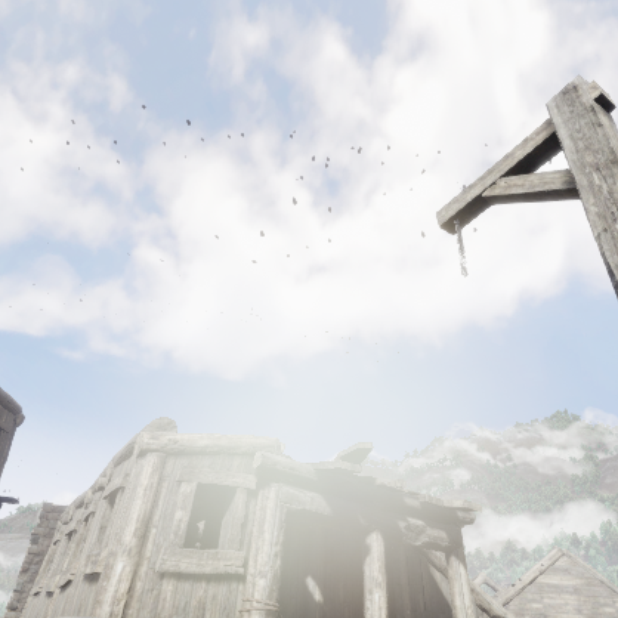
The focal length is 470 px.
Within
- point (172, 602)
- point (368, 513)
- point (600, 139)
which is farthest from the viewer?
point (368, 513)

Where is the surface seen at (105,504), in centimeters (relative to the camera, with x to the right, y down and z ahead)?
(-351, 344, 810)

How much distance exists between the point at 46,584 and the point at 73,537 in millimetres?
1401

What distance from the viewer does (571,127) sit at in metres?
3.42

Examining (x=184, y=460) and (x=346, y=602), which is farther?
(x=346, y=602)

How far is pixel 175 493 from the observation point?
23.9ft

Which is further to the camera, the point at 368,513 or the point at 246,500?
the point at 368,513

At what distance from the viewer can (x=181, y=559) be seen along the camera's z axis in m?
6.75

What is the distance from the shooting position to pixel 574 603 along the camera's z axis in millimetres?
17995

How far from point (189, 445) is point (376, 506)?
382cm

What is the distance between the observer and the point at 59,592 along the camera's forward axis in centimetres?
924

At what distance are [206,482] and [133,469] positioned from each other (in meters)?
1.16

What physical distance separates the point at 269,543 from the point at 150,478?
2.16 meters

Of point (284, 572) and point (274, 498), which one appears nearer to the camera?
point (274, 498)

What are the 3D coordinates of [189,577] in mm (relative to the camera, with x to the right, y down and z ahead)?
(-1752, 3994, 6773)

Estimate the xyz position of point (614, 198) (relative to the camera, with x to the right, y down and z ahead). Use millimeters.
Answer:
(1867, -657, 2876)

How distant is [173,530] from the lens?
692 cm

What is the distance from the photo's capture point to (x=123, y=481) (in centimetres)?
744

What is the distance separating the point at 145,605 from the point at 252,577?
5.22 ft

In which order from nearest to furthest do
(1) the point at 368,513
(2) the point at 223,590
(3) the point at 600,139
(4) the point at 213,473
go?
(3) the point at 600,139, (2) the point at 223,590, (4) the point at 213,473, (1) the point at 368,513

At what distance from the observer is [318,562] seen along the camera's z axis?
387 inches

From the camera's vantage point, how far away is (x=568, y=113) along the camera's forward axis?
3.50 meters

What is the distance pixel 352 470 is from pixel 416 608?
18.4 feet
